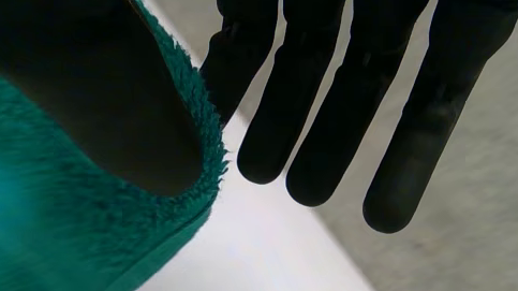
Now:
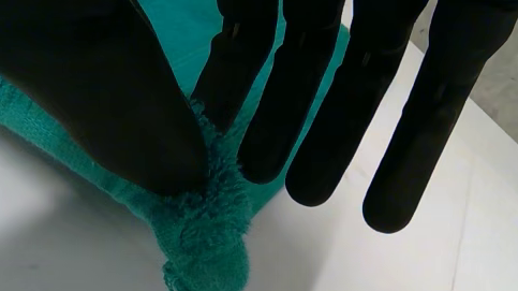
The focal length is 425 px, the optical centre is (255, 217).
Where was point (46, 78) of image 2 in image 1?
on the gripper
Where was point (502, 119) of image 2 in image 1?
out of view
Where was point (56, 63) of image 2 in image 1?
on the gripper
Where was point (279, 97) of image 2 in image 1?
moved
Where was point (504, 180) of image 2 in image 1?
out of view
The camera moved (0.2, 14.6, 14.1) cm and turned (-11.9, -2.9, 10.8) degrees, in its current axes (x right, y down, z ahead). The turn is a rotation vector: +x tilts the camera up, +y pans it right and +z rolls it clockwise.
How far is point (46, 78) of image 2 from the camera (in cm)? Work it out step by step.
In image 1: it moves with the camera, so can't triangulate
Depth: about 5.8 cm
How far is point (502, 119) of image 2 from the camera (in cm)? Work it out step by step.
In image 1: out of view, so can't triangulate
Depth: about 57.8 cm
